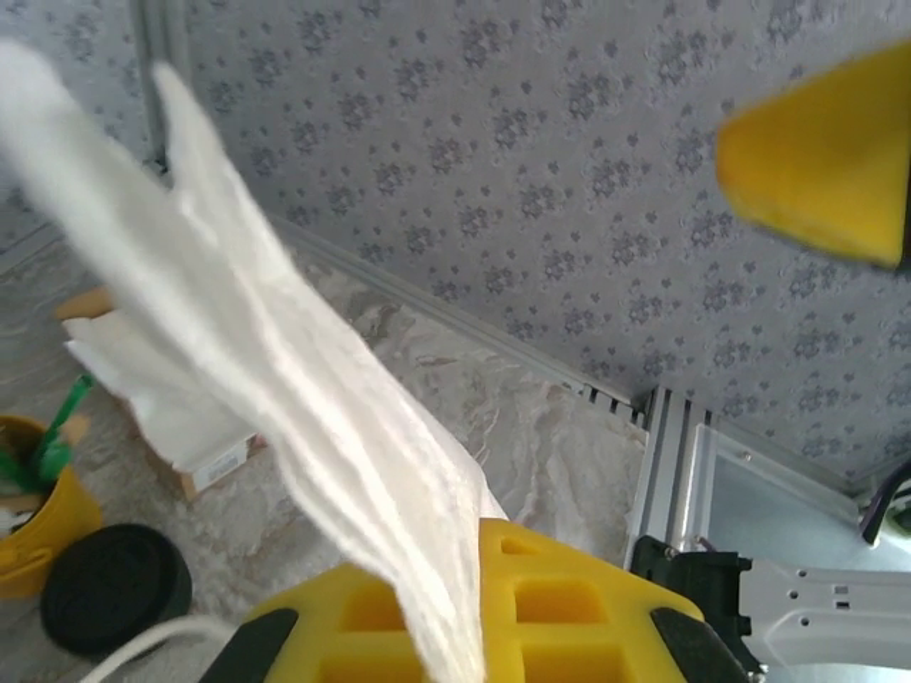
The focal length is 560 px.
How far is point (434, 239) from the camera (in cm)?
71.8
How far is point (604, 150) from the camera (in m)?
0.56
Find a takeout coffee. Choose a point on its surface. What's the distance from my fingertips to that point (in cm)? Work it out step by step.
Where the fingertips would meet: pixel (470, 552), depth ~ 9.3 cm
Takeout coffee: pixel (114, 591), depth ~ 38.2 cm
Ahead = object depth - fingertip depth = 38.2 - 9.3 = 28.9 cm
Right of the fingertips ~ -24.2 cm
Down from the fingertips ~ 13.7 cm
Distance = sqrt(ahead**2 + right**2 + down**2) = sqrt(28.9**2 + (-24.2)**2 + 13.7**2) = 40.1 cm
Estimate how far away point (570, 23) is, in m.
0.49
